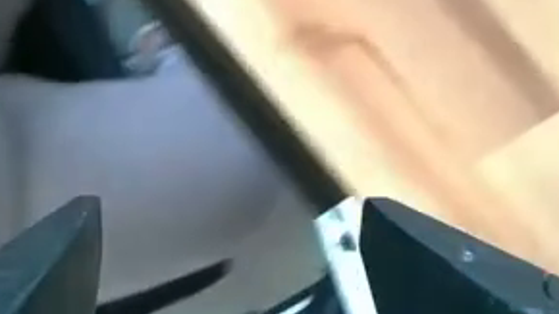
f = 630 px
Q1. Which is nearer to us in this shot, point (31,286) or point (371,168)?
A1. Point (31,286).

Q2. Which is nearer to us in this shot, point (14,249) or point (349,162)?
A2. Point (14,249).

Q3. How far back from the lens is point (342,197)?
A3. 30.9 cm.

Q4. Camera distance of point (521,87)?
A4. 26.9 cm.

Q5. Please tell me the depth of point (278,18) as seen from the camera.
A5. 28.3 cm.

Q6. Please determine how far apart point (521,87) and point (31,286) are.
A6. 24.0 cm.

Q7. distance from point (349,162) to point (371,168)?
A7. 1.0 cm.

